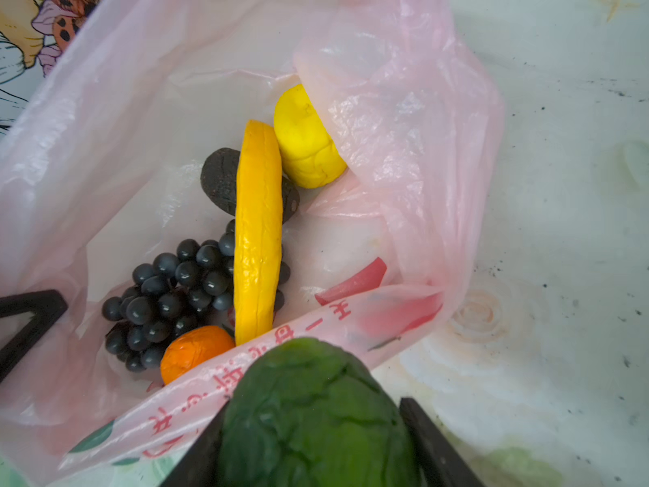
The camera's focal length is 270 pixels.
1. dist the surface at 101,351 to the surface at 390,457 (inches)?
9.7 in
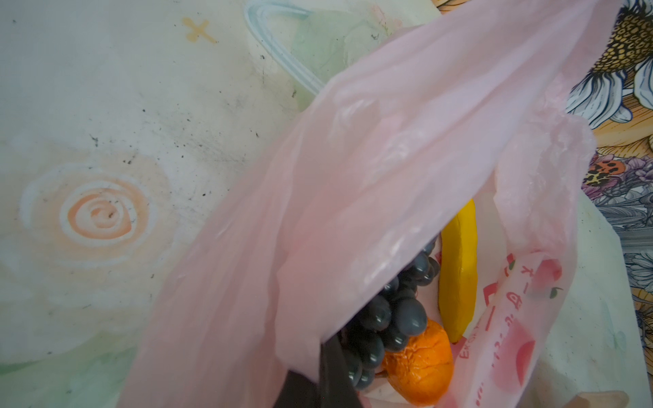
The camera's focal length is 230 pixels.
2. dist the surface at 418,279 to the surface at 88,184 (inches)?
7.5 in
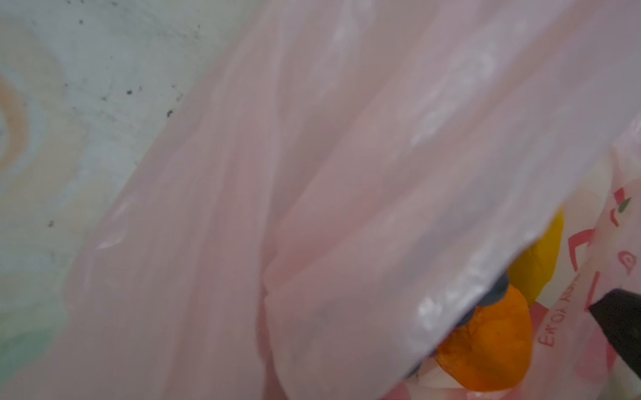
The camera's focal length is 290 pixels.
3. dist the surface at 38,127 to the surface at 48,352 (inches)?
2.8 in
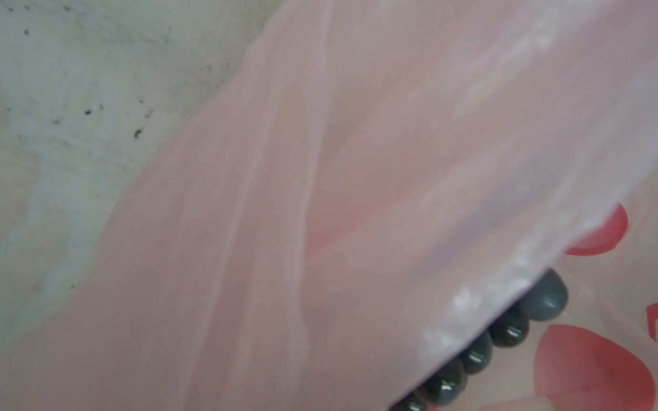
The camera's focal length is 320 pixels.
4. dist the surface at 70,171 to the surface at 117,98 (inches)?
1.0 in
